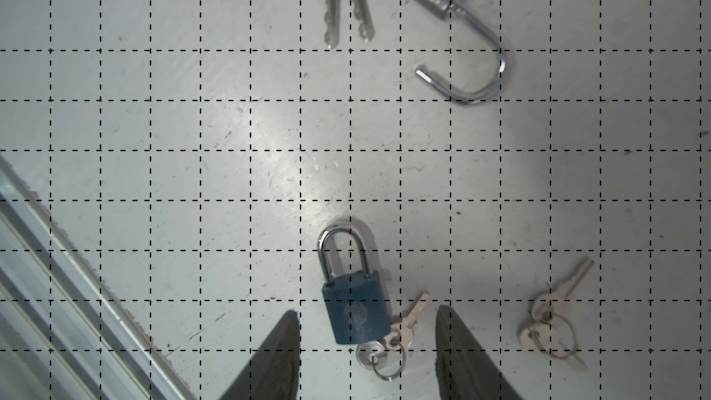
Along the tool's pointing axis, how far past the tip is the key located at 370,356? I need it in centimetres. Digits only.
1.2
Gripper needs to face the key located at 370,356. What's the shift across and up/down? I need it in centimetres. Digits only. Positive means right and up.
0.6, -3.4
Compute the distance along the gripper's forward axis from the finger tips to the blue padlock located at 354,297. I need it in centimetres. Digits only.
1.2
